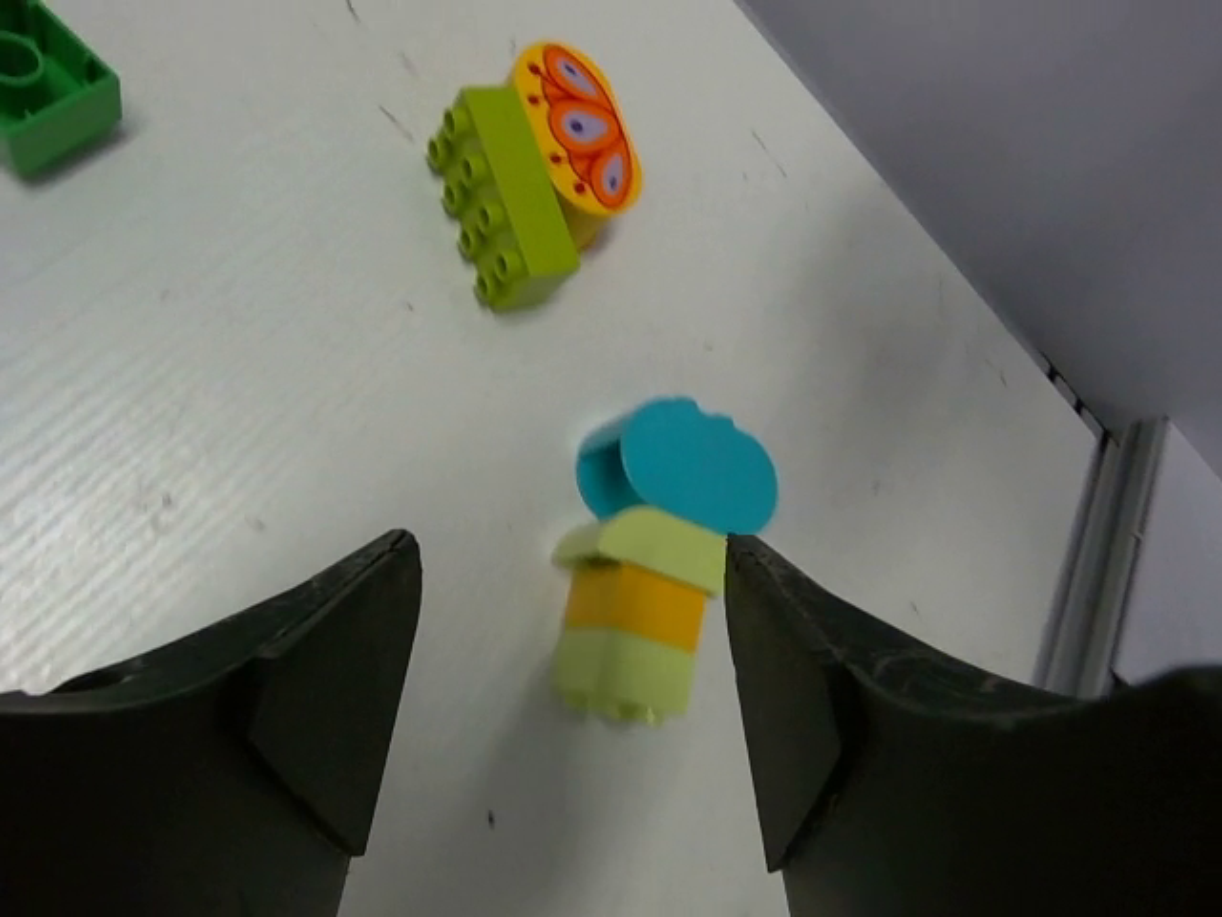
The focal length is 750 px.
[request] Looking at this picture, how long is the lime green lego at 499,195? Use a full sentence.
[reply] The physical length of the lime green lego at 499,195 comes to roughly 68 millimetres.
[request] For this image, determine the depth of the green one-stud brick at 62,104. Use a full sentence.
[reply] The distance from the camera to the green one-stud brick at 62,104 is 182 millimetres.
[request] From where this photo was taken, how far away is the lime green lego at 499,195? Use a full sentence.
[reply] The lime green lego at 499,195 has a depth from the camera of 231 millimetres.
